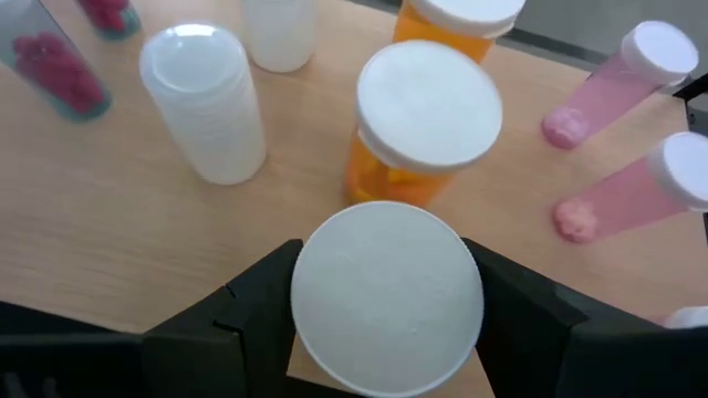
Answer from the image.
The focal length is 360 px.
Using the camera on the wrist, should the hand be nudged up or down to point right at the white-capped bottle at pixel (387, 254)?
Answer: Up, in the camera frame.
